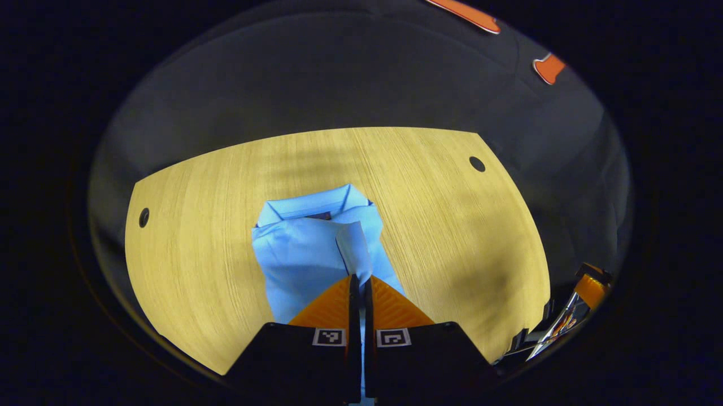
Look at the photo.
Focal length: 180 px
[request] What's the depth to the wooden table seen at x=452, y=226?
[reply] about 29.1 centimeters
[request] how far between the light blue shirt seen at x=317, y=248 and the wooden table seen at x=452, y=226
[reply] about 23.0 centimeters
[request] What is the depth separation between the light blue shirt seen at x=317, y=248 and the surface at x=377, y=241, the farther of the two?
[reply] about 3.6 centimeters
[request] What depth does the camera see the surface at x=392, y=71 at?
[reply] about 22.1 centimeters
